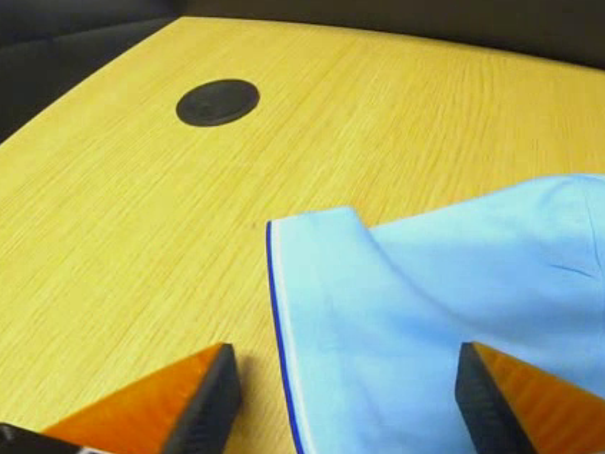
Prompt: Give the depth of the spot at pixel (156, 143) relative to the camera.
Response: 23.5 cm

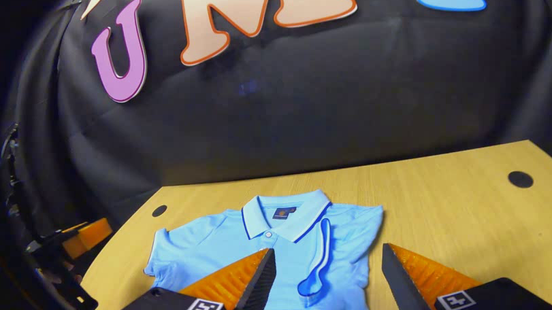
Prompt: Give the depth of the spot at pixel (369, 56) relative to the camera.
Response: 32.0 cm

